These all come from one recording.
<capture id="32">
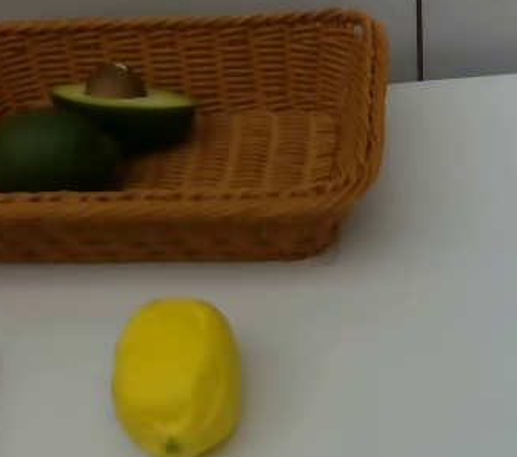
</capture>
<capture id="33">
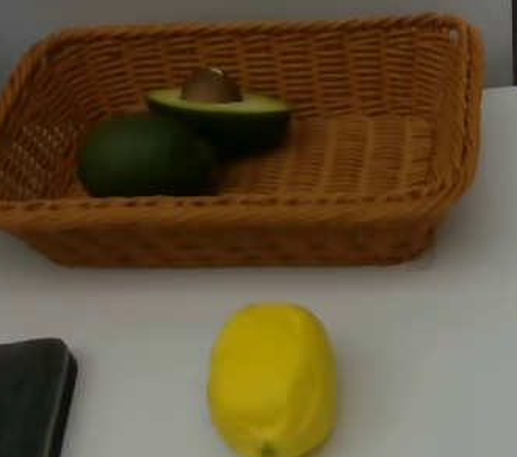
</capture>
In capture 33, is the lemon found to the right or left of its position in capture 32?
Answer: right
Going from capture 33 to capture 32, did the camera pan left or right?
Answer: right
